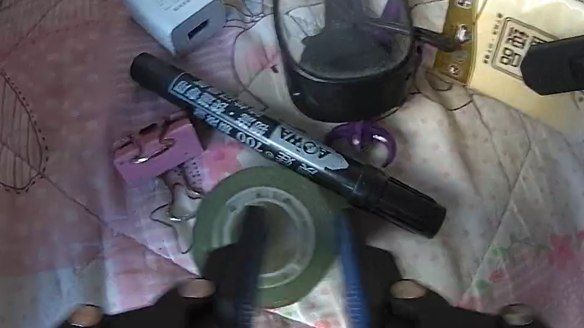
1. Sweeping a ruler's edge top-to-bottom across the picture, which object does it meet first, the green tape roll at (x=301, y=229) or the pink binder clip at (x=164, y=145)?
the pink binder clip
2. Turn the picture a full 360 degrees. Is the pink binder clip at (x=164, y=145) now to the right or left of the green tape roll at (x=301, y=229)?
left
3. Seen from in front of a backlit sign showing this photo, does the pink binder clip at (x=164, y=145) appear to the right or left of the green tape roll at (x=301, y=229)?
left
